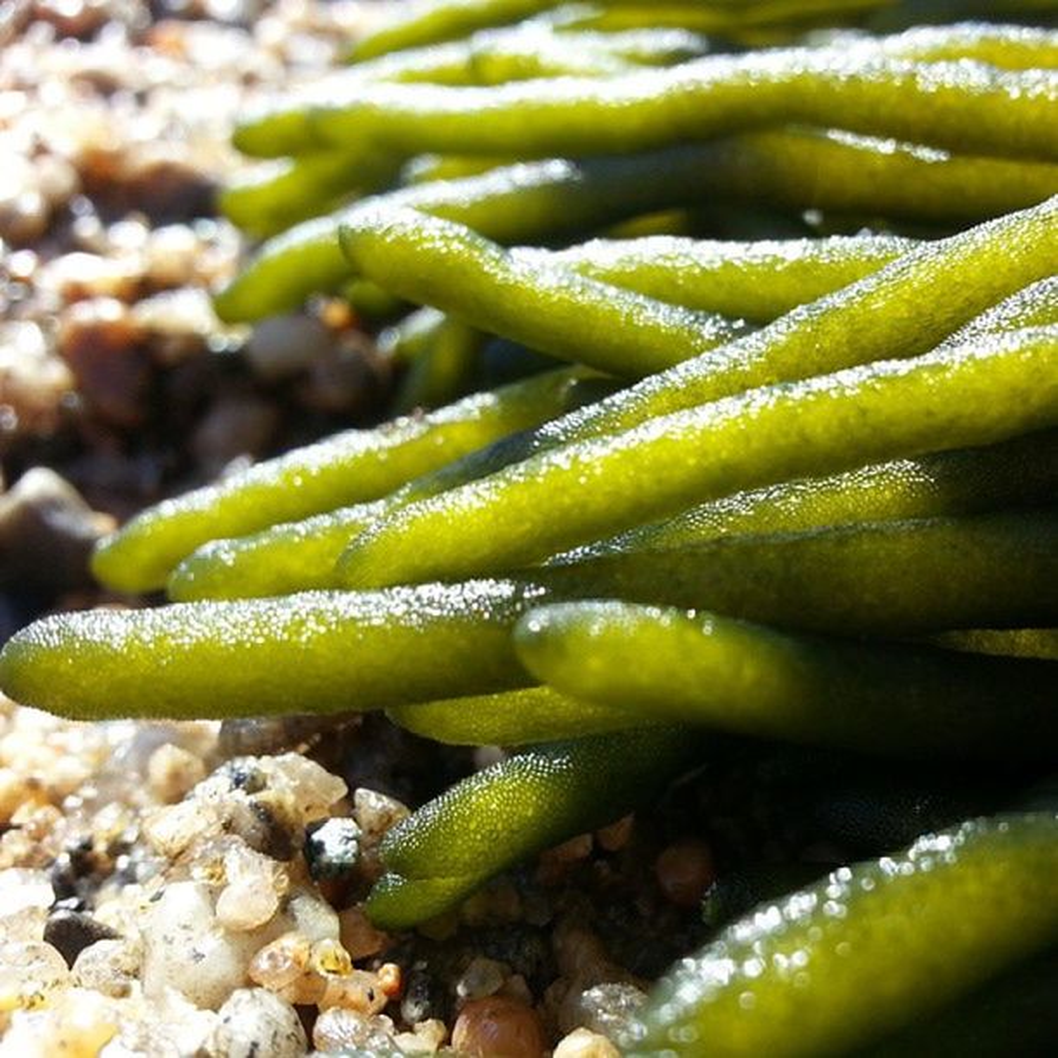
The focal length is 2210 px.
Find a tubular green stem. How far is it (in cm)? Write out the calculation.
Pixel: (711, 108)
Opposite edges: (312, 118), (1053, 97)
Size in the image = √((1053 - 312)² + (118 - 97)²) = 741 px
Physical size ≈ 3.8 cm
Depth = focal length · physical size / size in the image = 2210 · 3.8 / 741 = 11.3 cm
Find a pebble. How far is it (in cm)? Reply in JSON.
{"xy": [196, 946], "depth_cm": 9.0}
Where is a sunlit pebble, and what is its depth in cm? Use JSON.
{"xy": [353, 1032], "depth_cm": 8.7}
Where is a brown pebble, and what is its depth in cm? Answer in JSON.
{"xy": [108, 360], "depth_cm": 13.4}
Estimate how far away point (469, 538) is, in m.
0.09
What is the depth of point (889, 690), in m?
0.08
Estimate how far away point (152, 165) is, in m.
0.15
